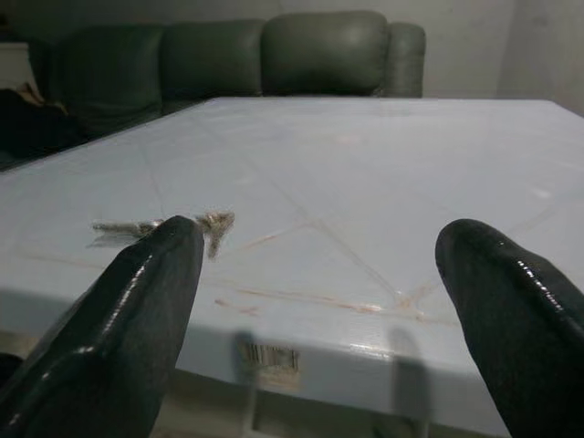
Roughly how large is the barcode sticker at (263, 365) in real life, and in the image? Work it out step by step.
Real size ~ 2.8 cm
Endpoints: (244, 363), (299, 369)
Size in the image = sqrt((299 - 244)**2 + (369 - 363)**2) = 55 px
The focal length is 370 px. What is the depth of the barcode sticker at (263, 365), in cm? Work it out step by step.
Distance = focal length * real size / size in the image = 370 * 2.8 / 55 = 18.8 cm
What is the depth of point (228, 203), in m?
0.332
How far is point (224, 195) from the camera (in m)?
0.351
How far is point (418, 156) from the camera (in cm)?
45.1
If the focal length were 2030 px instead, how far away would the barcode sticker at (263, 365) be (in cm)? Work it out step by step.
Distance = focal length * real size / size in the image = 2030 * 2.8 / 55 = 103.3 cm
